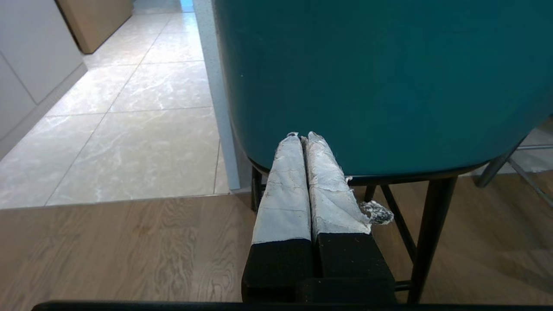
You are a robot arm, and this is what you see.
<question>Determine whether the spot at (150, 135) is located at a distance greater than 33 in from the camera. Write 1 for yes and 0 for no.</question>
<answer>1</answer>
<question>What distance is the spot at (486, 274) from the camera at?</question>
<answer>Approximately 31.8 in.</answer>
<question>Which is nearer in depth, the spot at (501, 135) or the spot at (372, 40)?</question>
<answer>The spot at (372, 40), it seems.</answer>
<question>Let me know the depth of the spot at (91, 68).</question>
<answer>Looks like 72.0 in.</answer>
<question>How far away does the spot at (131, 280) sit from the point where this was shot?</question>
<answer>The depth is 31.6 in.</answer>
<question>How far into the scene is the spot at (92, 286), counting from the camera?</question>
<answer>31.2 in or so.</answer>
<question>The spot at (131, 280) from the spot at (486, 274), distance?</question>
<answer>It's about 40.7 in.</answer>
